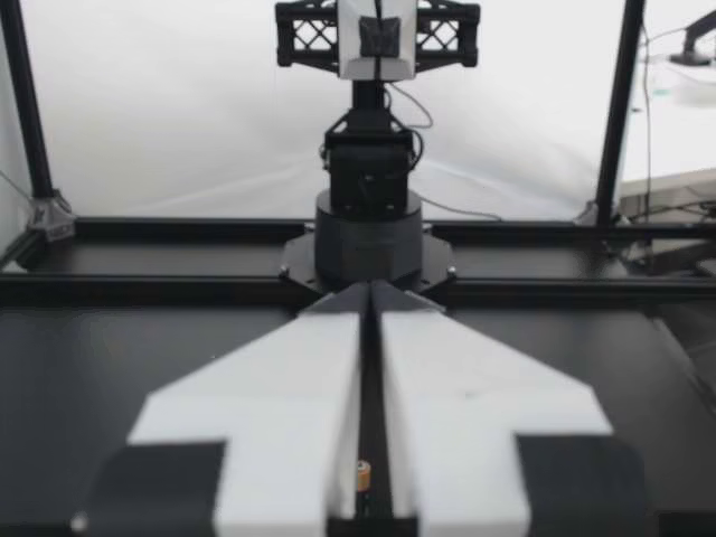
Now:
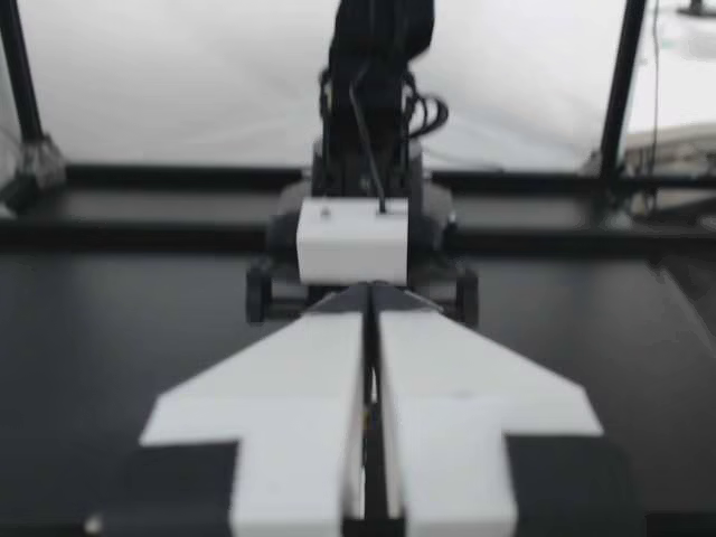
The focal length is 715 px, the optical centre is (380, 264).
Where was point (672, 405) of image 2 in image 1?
[669, 456]
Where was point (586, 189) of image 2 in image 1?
[583, 240]
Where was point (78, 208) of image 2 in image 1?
[87, 263]
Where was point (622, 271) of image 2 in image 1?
[618, 321]
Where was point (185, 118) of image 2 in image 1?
[190, 173]
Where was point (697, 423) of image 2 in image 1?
[693, 474]
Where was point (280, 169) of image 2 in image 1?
[283, 222]
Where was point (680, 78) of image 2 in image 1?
[674, 127]
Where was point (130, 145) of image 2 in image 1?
[137, 200]
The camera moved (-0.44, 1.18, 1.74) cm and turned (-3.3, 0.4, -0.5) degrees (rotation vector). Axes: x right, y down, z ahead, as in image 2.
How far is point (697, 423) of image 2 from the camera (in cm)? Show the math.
Match in image 1: (693, 474)
Lens distortion: small
With the camera's turn undone = (693, 474) rotated by (3.3, -0.4, 0.5) degrees = (681, 432)
Disparity in x = 681 - 697 = -16 px
Pixels from centre = 681 - 380 = 301 px
Depth = (focal length * move right - pixels from centre * move ahead) / disparity = (715 * (-0.44) - 301 * 1.74) / (-16) = (-314.6 - 523.74) / (-16) = -838.34 / (-16) = 52.4 cm
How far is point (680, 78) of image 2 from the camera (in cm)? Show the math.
Match in image 1: (674, 127)
Lens distortion: small
With the camera's turn undone = (674, 127) rotated by (3.3, -0.4, 0.5) degrees = (673, 87)
Disparity in y = 87 - 78 = 9 px, too small to triangulate
Depth ~ 129.2 cm
